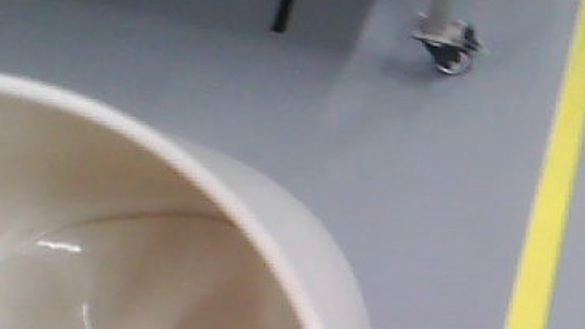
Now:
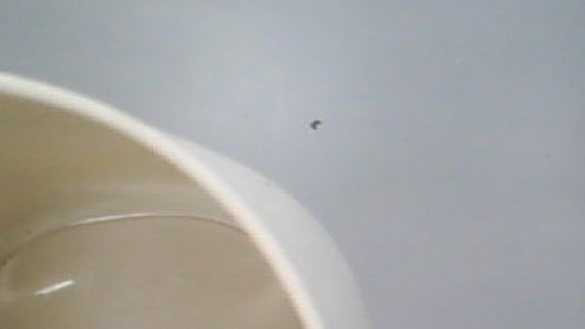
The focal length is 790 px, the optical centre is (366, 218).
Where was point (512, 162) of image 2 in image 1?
[230, 106]
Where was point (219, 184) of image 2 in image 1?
moved
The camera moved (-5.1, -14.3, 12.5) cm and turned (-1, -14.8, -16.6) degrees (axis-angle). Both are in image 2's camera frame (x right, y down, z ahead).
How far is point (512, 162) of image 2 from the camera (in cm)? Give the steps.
In image 1: (230, 106)
Lens distortion: small
With the camera's turn undone = (230, 106) rotated by (1, 14.8, 16.6) degrees = (472, 88)
Disparity in y = 88 - 162 = -74 px
Pixels from centre = 88 - 218 = -130 px
Depth = (focal length × move down - pixels from centre × move ahead) / disparity = (790 × (-14.3) - (-130) × 12.5) / (-74) = (-11297 - (-1625)) / (-74) = -9672 / (-74) = 130.7 cm
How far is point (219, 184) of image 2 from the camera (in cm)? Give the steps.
In image 1: it moved, so can't triangulate
Estimated depth ≈ 10.0 cm
